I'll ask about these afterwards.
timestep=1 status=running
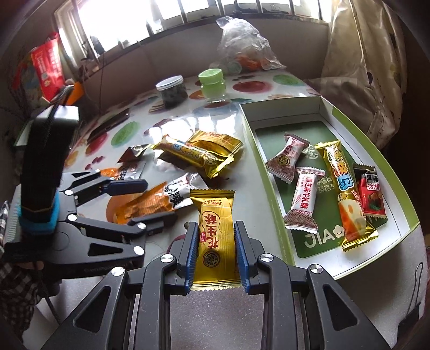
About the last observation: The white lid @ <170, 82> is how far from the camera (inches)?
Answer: Roughly 13.0 inches
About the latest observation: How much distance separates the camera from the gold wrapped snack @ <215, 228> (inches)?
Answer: Roughly 4.3 inches
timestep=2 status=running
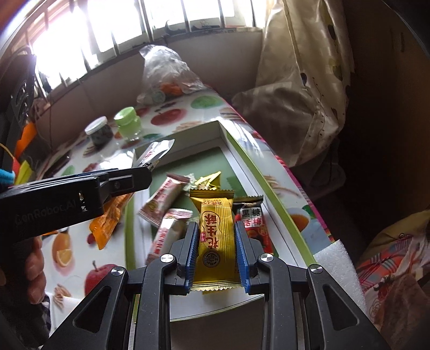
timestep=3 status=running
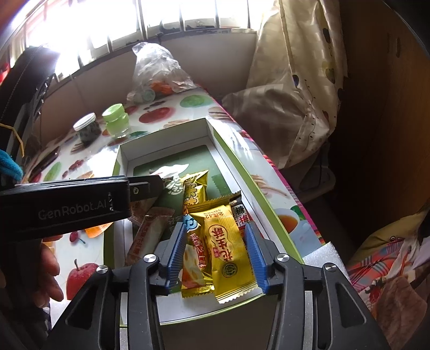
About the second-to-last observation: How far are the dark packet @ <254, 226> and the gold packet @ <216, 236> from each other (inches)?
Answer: Roughly 2.0 inches
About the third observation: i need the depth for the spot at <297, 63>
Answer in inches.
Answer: Roughly 14.3 inches
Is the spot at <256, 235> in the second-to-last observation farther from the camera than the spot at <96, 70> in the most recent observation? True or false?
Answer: False
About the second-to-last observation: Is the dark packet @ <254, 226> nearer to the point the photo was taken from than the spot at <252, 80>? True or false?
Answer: True
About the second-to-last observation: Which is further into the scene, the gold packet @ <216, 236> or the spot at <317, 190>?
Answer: The spot at <317, 190>
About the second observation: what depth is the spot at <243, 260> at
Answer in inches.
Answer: Roughly 3.0 inches
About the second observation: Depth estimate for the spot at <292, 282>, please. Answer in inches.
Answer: Roughly 2.5 inches
